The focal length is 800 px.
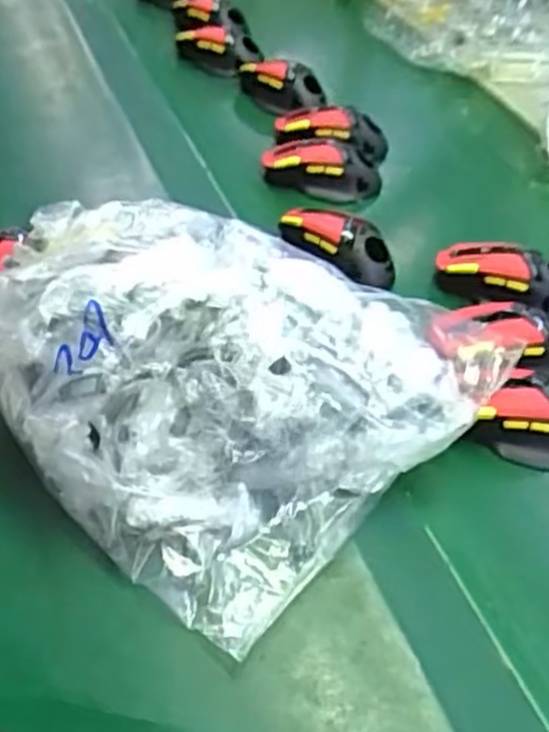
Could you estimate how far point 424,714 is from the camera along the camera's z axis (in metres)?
0.420

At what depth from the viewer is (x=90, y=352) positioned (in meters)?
0.479

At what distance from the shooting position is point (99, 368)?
0.466 meters

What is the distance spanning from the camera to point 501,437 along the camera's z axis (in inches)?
22.46

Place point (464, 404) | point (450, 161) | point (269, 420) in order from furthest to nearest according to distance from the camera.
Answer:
point (450, 161), point (464, 404), point (269, 420)

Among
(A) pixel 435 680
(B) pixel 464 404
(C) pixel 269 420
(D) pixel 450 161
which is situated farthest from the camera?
(D) pixel 450 161

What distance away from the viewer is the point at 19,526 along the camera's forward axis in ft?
1.594

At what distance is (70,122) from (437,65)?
1.464ft

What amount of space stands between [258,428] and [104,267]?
13.7cm

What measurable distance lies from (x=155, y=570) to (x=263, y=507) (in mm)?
79

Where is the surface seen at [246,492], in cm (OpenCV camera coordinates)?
(-1.8, 7.9, 48.8)

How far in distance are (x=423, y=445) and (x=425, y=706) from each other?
0.161m

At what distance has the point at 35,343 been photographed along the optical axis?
48.7 cm

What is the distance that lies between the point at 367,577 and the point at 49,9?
34.44 inches

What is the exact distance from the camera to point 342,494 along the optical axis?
1.650ft

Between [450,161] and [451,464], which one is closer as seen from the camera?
[451,464]

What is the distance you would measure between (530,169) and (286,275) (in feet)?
1.607

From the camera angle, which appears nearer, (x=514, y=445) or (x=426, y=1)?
(x=514, y=445)

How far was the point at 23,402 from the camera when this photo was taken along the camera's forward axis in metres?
0.483

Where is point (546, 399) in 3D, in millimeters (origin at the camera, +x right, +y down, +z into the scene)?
(186, 27, 574)

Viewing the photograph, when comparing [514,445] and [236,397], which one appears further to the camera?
[514,445]

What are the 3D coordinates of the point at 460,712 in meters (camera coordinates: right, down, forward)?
(0.101, 0.189, 0.423)

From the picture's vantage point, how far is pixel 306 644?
17.59 inches
